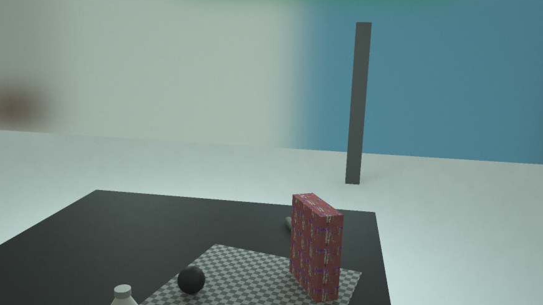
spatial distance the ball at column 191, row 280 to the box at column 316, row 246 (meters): 0.31
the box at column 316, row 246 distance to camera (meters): 1.12
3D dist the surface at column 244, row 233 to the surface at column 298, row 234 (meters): 0.37
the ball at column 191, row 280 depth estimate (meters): 1.12
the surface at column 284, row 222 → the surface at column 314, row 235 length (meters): 0.53
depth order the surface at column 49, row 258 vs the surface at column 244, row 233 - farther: surface at column 244, row 233
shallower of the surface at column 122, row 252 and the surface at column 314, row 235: surface at column 314, row 235
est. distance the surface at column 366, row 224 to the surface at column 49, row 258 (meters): 1.01
